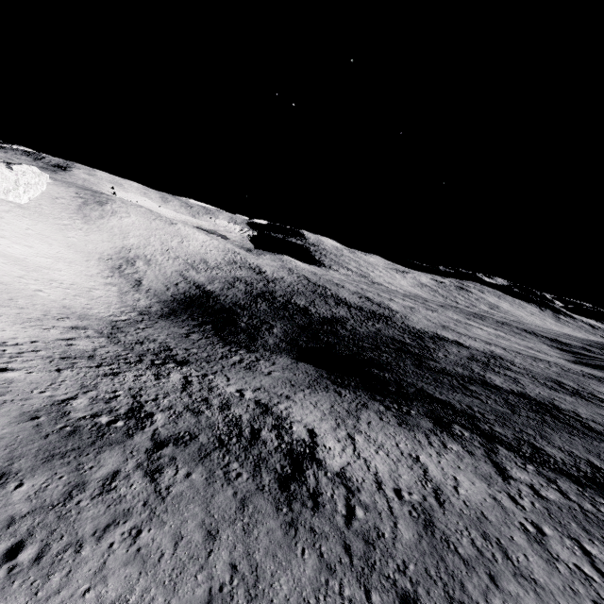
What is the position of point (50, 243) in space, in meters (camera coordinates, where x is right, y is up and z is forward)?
(-49.63, 11.45, 59.59)

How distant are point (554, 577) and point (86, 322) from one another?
47041 millimetres

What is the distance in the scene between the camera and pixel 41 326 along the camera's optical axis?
3116 centimetres

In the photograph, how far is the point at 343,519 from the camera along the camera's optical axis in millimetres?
12273

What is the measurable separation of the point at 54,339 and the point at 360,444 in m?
29.1

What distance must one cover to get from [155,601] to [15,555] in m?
3.96

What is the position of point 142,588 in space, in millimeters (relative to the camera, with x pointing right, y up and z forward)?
(-4213, -7543, 7953)

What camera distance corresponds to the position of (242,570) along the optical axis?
29.9 feet

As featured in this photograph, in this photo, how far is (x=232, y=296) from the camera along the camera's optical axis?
7275 centimetres

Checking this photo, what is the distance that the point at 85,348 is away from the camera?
28.2 m

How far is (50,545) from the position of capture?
8.49 m

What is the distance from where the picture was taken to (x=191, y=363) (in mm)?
31797

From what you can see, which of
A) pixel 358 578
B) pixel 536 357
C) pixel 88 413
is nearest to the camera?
pixel 358 578

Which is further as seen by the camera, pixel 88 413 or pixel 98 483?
pixel 88 413

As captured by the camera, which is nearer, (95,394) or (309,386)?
(95,394)

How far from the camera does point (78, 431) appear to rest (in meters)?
14.2

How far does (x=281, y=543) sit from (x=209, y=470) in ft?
15.5

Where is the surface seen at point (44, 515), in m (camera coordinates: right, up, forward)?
(-7.97, -6.62, 9.36)

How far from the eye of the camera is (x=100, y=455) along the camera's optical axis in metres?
12.9

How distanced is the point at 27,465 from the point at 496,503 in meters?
21.2

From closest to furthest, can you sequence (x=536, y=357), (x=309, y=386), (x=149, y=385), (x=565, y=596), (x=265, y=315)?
1. (x=565, y=596)
2. (x=149, y=385)
3. (x=309, y=386)
4. (x=265, y=315)
5. (x=536, y=357)

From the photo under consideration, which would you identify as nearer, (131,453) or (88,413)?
(131,453)

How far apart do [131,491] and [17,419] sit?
7446 mm
